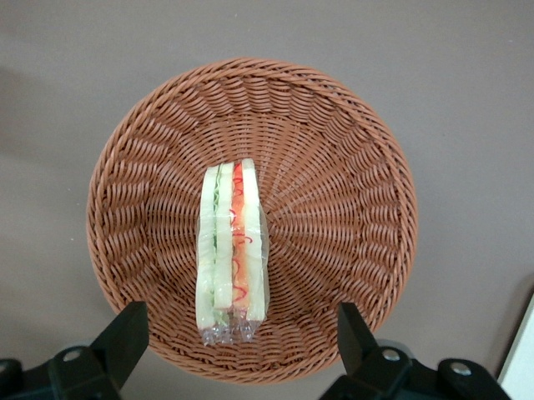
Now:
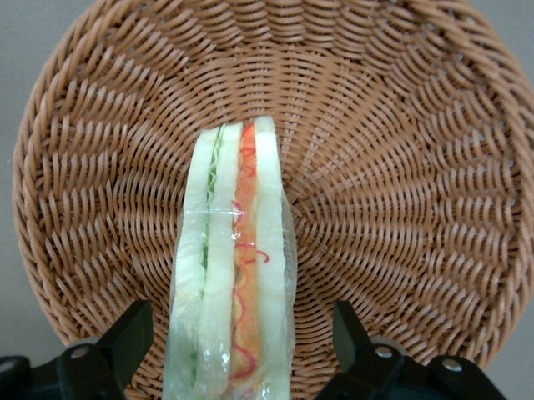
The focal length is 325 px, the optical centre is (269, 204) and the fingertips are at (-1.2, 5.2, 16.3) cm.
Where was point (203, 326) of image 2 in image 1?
[216, 276]
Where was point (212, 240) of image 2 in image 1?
[219, 231]
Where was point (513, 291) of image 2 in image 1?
[401, 262]
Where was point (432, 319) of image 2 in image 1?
[360, 287]
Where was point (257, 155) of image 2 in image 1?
[243, 182]
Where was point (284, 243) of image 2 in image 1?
[260, 232]
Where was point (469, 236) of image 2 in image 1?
[379, 231]
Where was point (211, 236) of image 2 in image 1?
[218, 229]
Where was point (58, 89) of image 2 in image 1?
[122, 144]
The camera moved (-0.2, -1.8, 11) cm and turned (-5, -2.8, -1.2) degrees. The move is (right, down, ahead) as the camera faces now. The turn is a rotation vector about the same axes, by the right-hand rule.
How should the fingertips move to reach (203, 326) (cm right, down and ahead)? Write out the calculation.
Same point in image 1: (216, 276)
Lens distortion: small
With the camera's turn undone = (216, 276) rotated by (5, 2.8, 1.2) degrees = (232, 245)
Parallax in y = 245 − 326 = -81 px
Pixels from centre = 245 − 204 = 41 px
Depth = (focal length × move down − pixels from centre × move ahead) ÷ parallax = (325 × (-1.8) − 41 × 11) ÷ (-81) = (-585 − 451) ÷ (-81) = -1036 ÷ (-81) = 12.8 cm
Right of the camera = (x − centre x) × depth ÷ focal length = (203 − 269) × 12.8 ÷ 325 = -2.6 cm
Down from the camera = (y − centre y) × depth ÷ focal length = (326 − 204) × 12.8 ÷ 325 = 4.8 cm
From the fingertips = (right, down, depth) − fingertips = (-2.6, 4.8, 12.8) − (-1.2, 5.2, 16.3) = (-1.4, -0.4, -3.5) cm
Between the fingers? maybe
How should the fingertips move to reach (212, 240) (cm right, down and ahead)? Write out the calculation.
Same point in image 1: (219, 231)
Lens distortion: small
With the camera's turn undone = (219, 231) rotated by (5, 2.8, 1.2) degrees = (235, 202)
Parallax in y = 202 − 240 = -38 px
Pixels from centre = 202 − 204 = -2 px
Depth = (focal length × move down − pixels from centre × move ahead) ÷ parallax = (325 × (-1.8) − (-2) × 11) ÷ (-38) = (-585 − (-22)) ÷ (-38) = -563 ÷ (-38) = 14.8 cm
Right of the camera = (x − centre x) × depth ÷ focal length = (212 − 269) × 14.8 ÷ 325 = -2.6 cm
Down from the camera = (y − centre y) × depth ÷ focal length = (240 − 204) × 14.8 ÷ 325 = 1.6 cm
From the fingertips = (right, down, depth) − fingertips = (-2.6, 1.6, 14.8) − (-1.2, 5.2, 16.3) = (-1.4, -3.6, -1.5) cm
Between the fingers? no
